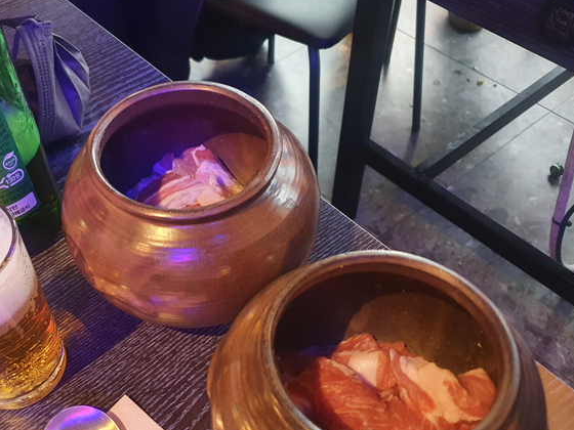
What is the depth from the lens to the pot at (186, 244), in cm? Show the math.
Opposite edges: (61, 203), (319, 203)
Physical span parallel to the image plane: about 16.3 cm
Span in the image = 319 - 61 = 258 px
Focal length: about 620 px
Distance = focal length * physical span / span in the image = 620 * 16.3 / 258 = 39.2 cm
